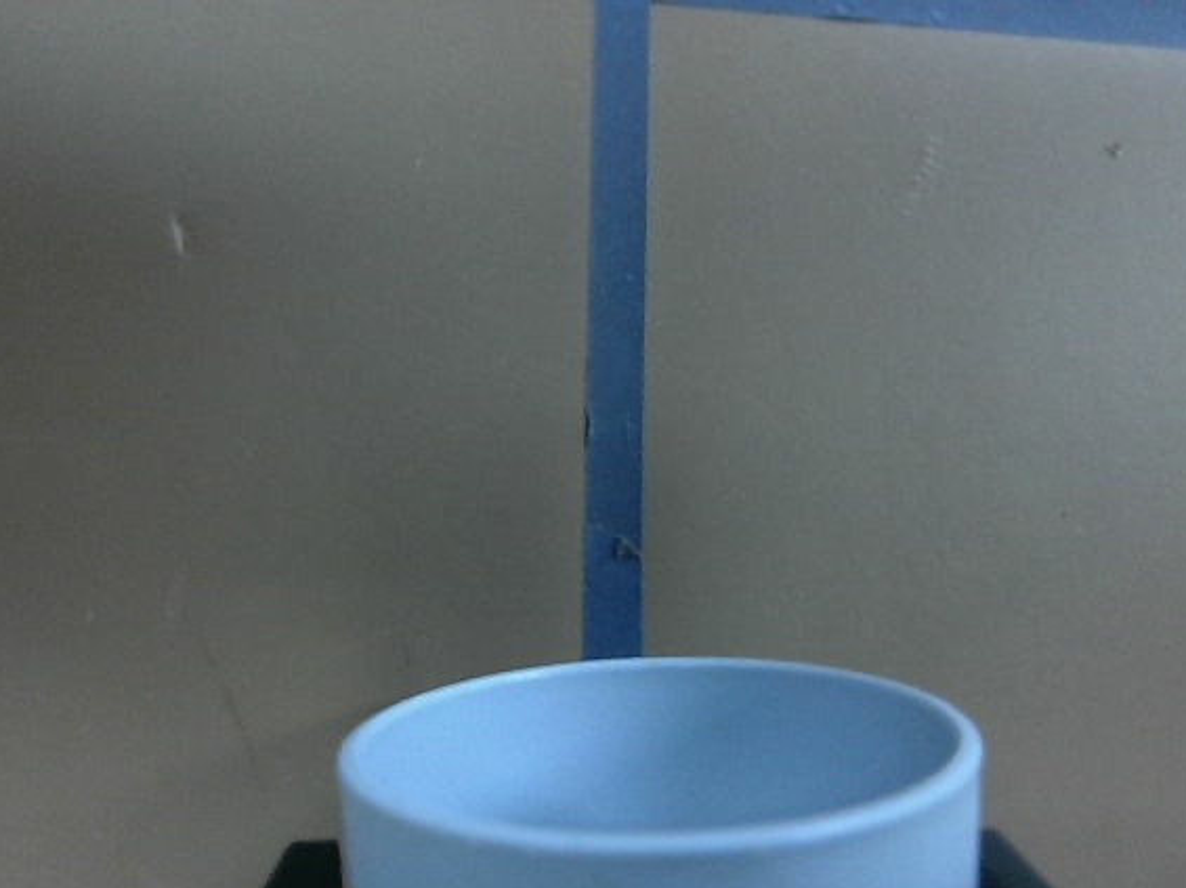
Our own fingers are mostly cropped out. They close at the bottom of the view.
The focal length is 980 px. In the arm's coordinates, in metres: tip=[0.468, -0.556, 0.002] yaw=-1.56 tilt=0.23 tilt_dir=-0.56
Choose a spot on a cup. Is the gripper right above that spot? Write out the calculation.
Cup: at (624, 840)
Where the gripper would land: (637, 857)
Error right in the image ≈ -0.012 m
Error up in the image ≈ 0.017 m
Image right, in the arm's axes = (cos(yaw), sin(yaw)) = (cos(-1.56), sin(-1.56)) = (0.011, -1.000)
Image up, in the arm's axes = (-sin(yaw), cos(yaw)) = (1.000, 0.011)
Move = error right × image right + error up × image up = -0.012 × (0.011, -1.000) + 0.017 × (1.000, 0.011) = (0.017, 0.012) m
Target = tip + move = (0.468, -0.556) + (0.017, 0.012) = (0.485, -0.544) m
Length of the move = √(0.017² + 0.012²) = 0.021 m
Lined up (within 0.02 m)? 0.021 ≥ 0.02, so no
